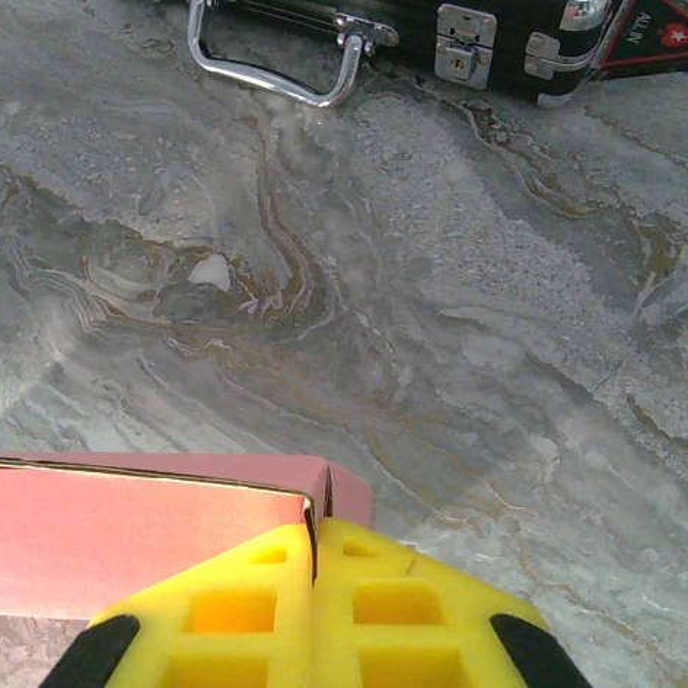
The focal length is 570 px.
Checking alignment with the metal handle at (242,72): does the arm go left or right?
Left

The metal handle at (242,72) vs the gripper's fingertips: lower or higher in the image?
Higher

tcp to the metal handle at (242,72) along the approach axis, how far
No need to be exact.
27 cm

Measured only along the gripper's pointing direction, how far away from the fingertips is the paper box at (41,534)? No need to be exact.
2 cm

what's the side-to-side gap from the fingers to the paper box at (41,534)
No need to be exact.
6 cm to the left

